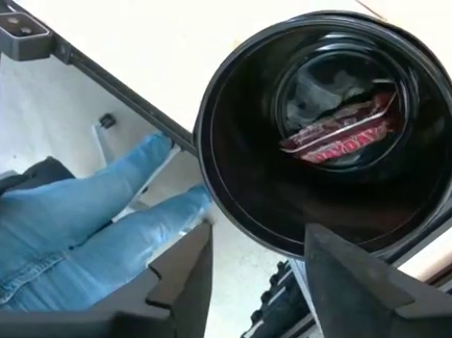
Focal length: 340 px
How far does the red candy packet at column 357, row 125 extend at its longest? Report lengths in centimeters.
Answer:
roughly 8.6 centimeters
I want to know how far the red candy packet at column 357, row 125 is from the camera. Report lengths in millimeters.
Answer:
roughly 265 millimeters
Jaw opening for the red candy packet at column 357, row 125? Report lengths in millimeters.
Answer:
roughly 36 millimeters
